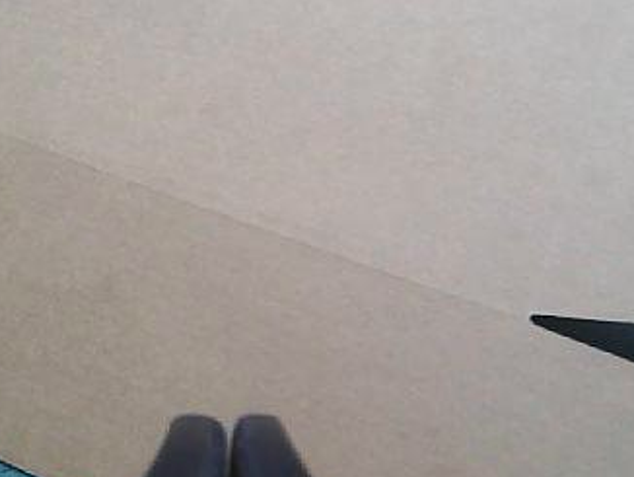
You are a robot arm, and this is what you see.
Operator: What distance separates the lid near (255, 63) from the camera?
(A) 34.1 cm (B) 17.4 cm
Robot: A
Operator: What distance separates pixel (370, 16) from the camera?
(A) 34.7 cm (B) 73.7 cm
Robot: A
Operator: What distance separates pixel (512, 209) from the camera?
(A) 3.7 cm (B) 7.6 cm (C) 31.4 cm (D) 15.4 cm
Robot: C
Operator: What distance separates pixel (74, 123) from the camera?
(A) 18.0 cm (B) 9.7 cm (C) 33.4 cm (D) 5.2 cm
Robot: C
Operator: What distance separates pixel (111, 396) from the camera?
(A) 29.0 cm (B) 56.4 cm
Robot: A
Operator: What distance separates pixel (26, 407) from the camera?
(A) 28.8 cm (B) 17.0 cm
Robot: A
